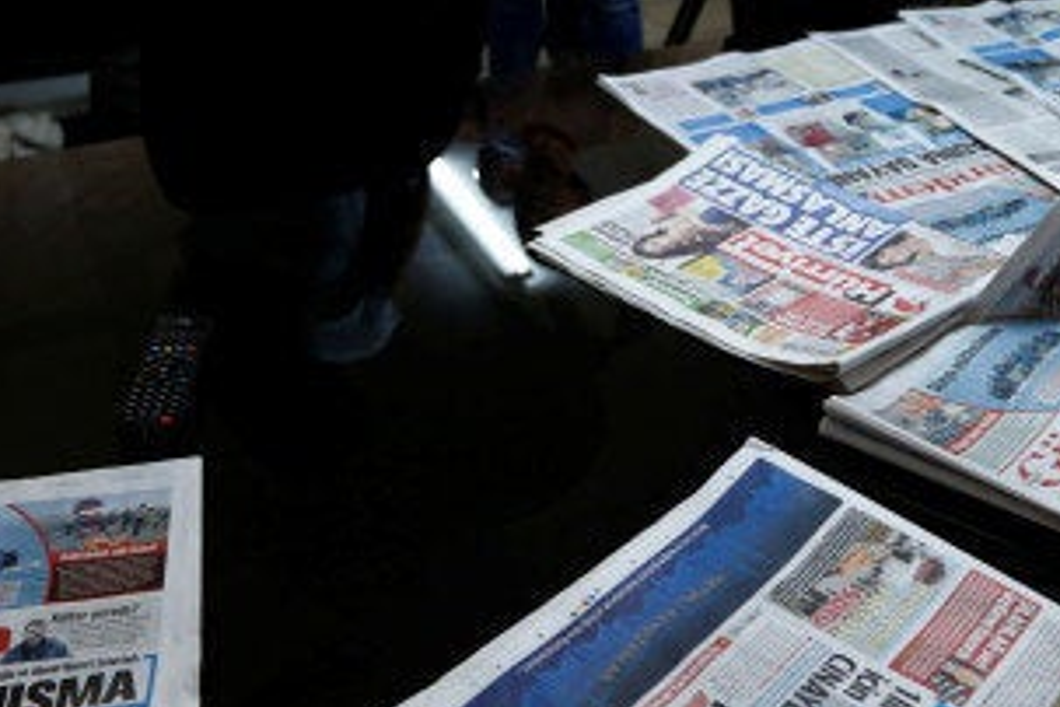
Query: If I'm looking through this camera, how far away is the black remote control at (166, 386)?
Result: Around 104.8 cm.
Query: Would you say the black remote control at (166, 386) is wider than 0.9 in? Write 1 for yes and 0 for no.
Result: 1
